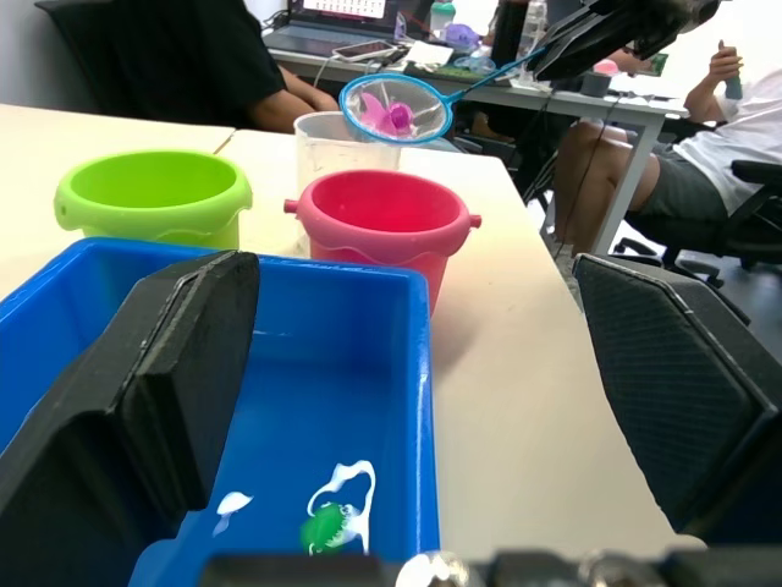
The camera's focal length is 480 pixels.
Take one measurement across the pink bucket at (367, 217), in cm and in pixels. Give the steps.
Real size ≈ 10.6 cm
Opposite edges: (305, 190), (451, 254)
Apparent size = √((451 − 305)² + (254 − 190)²) = 159 px
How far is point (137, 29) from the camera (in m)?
0.858
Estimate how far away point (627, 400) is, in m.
0.080
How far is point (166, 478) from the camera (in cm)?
6.3
